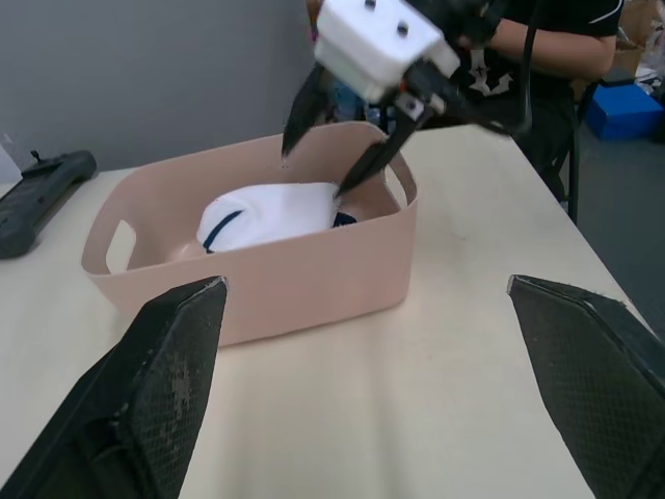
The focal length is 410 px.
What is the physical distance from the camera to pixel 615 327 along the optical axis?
6.6 centimetres

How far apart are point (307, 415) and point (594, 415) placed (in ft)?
0.72

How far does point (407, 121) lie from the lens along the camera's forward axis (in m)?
0.22

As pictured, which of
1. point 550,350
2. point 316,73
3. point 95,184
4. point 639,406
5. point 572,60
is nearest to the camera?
point 639,406

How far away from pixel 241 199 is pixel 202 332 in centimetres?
28.2

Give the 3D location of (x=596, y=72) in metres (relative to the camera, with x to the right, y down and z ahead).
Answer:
(0.550, -0.366, 0.850)

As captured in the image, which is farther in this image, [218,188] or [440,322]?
[218,188]

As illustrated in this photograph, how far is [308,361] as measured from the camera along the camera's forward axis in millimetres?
298

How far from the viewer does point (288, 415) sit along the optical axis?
268mm

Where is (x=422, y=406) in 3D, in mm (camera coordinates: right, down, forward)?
(56, 100, 258)

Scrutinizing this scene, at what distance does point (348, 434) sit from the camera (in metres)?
0.25

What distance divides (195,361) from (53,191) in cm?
59.1

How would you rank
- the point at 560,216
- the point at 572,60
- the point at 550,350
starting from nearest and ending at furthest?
1. the point at 550,350
2. the point at 560,216
3. the point at 572,60

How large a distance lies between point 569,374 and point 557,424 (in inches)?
0.49

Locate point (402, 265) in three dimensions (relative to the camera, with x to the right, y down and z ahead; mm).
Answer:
(50, 13, 295)

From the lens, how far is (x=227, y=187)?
40.3 cm

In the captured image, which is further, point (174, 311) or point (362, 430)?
point (362, 430)

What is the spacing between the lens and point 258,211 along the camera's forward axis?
342mm

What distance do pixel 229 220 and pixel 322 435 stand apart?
0.18m

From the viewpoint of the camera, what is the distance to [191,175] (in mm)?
390

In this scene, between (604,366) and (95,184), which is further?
(95,184)

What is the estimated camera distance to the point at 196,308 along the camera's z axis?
7.8cm

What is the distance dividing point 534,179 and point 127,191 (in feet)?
1.31
